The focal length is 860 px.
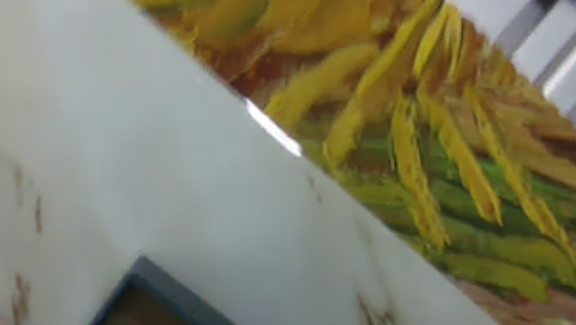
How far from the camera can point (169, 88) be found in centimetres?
33.2

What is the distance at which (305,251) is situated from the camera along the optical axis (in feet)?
1.10

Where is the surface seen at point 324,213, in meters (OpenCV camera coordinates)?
(0.014, 0.019, 0.337)

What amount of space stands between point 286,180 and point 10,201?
0.349 ft

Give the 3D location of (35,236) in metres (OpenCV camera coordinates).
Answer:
(-0.096, 0.028, 0.324)

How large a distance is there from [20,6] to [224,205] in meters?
0.11

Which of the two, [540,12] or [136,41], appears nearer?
[136,41]

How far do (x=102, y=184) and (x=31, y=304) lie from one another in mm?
53

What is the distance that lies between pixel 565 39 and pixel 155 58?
0.16 metres

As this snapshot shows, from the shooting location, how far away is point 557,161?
34.9 cm

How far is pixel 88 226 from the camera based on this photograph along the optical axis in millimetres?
327

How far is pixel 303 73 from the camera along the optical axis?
0.34 metres

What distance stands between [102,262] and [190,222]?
0.04m

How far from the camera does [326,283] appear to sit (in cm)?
33.6

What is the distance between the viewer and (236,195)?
1.094 ft

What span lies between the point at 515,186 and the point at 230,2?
0.13m

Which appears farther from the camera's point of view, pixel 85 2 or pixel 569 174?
pixel 569 174

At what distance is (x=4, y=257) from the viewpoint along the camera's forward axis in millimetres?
322

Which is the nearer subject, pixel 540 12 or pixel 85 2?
pixel 85 2

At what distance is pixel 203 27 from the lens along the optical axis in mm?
334

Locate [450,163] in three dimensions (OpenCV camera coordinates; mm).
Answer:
(62, 0, 344)
